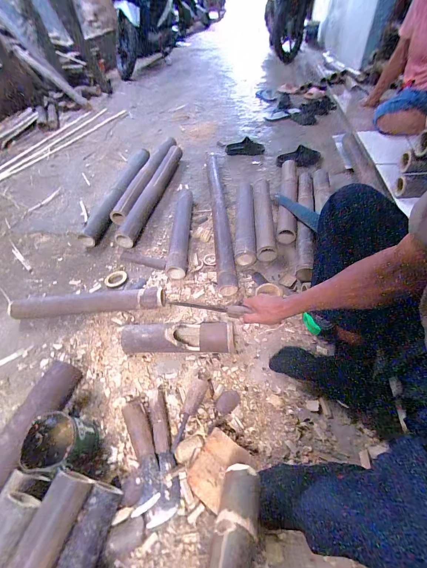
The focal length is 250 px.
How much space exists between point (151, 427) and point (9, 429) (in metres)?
0.292

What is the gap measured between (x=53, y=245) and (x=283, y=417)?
1049 mm

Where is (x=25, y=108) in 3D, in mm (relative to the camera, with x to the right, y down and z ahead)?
(-1301, -1219, 1716)

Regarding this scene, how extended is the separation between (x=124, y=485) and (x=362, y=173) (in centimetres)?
138.4

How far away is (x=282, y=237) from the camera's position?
0.929 m

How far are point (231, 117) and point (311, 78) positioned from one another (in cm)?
88.6

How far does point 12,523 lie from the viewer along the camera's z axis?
40.7cm

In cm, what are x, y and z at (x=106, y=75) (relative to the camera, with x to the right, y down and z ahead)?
(-90.7, -177.4, 210.8)

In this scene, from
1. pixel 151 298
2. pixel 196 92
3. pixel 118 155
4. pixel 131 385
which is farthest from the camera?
pixel 196 92

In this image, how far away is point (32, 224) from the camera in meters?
1.121

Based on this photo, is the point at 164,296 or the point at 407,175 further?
the point at 407,175

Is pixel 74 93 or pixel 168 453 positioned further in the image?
pixel 74 93

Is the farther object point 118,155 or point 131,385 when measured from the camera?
point 118,155

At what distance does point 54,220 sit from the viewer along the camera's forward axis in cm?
114.1

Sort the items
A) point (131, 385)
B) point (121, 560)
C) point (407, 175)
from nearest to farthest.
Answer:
point (121, 560), point (131, 385), point (407, 175)

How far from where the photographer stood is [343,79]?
5.951ft

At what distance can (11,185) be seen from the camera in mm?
1289

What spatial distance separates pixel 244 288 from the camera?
2.660ft

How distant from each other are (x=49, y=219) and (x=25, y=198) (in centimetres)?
27.6

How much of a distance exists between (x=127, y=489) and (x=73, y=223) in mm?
1021

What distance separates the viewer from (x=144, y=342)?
0.678m

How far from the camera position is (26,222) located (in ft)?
3.725

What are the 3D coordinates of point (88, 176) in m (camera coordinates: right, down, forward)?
(-0.710, -0.609, 1.407)
